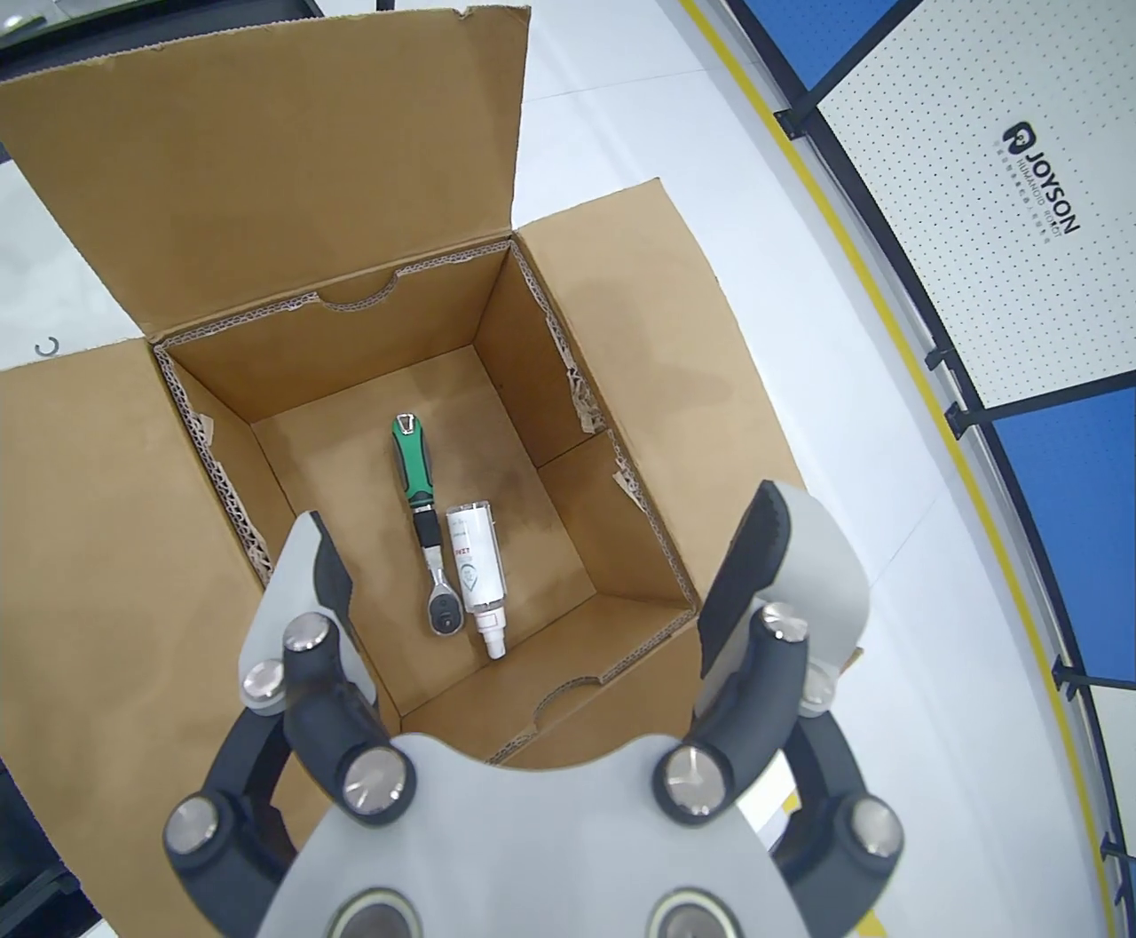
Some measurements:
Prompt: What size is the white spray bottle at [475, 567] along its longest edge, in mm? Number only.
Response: 134

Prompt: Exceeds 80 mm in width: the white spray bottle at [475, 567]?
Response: Nope

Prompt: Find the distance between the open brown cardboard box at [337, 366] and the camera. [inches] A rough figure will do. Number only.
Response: 14

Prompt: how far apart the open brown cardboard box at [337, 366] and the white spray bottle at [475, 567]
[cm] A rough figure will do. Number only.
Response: 20

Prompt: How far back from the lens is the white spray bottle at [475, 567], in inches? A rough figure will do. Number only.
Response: 14

